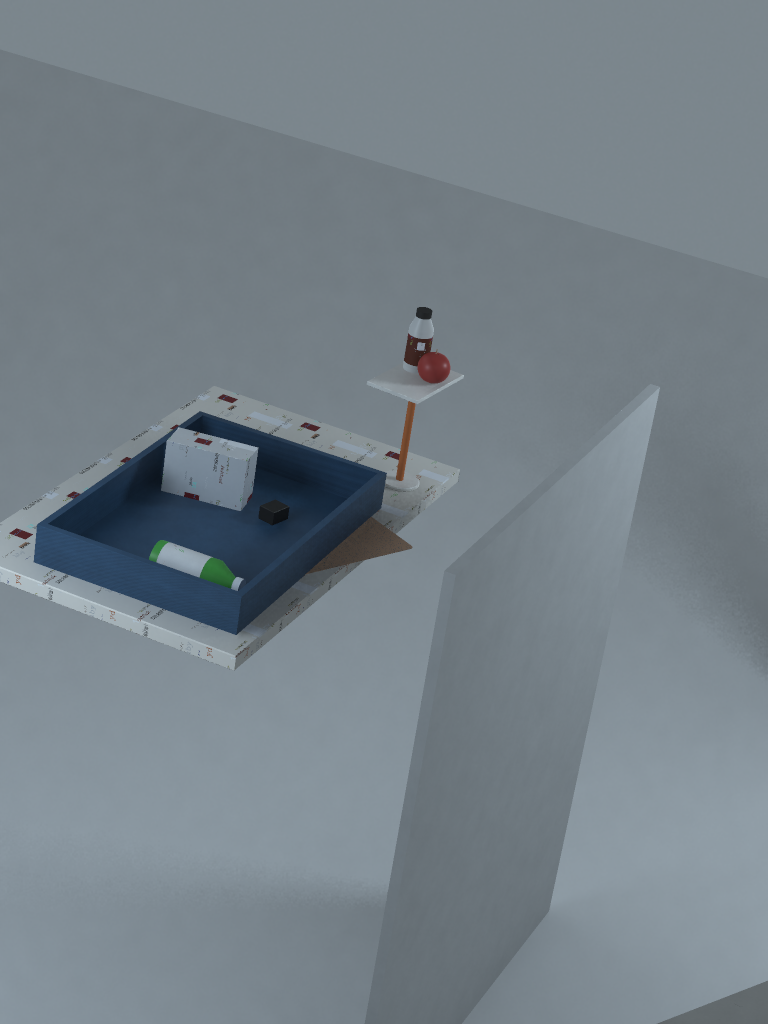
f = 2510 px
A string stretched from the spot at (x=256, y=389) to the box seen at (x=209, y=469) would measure 9 ft.
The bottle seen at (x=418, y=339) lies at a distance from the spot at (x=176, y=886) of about 4 ft.
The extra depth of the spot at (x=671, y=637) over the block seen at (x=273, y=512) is 6 ft.
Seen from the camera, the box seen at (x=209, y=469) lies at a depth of 15 ft.
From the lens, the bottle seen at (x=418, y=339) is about 16 ft away.
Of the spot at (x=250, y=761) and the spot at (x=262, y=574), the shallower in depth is the spot at (x=262, y=574).
